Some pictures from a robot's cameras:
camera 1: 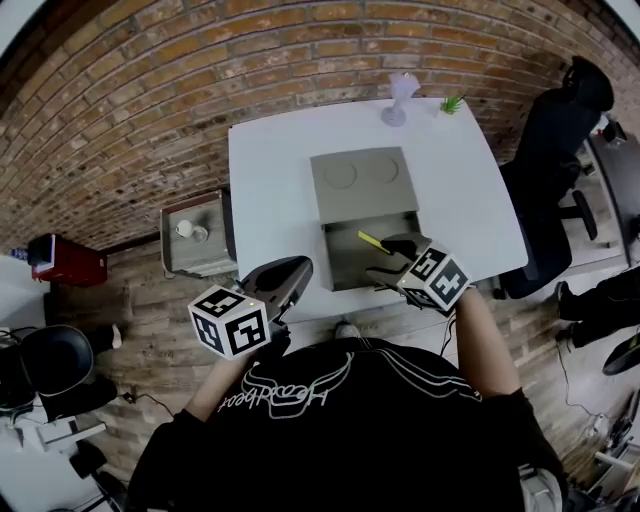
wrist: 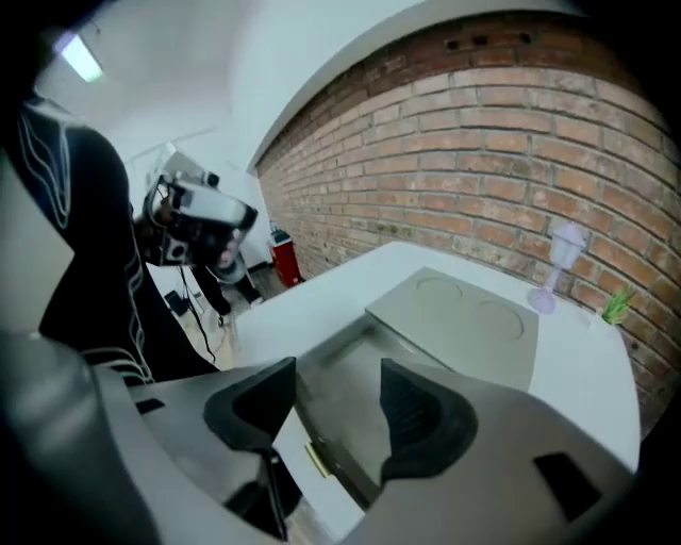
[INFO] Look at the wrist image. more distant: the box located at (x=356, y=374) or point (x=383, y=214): point (x=383, y=214)
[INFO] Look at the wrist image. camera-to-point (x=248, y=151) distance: 127 cm
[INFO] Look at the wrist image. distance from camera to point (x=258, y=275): 204 cm
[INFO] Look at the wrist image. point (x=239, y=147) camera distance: 147 cm
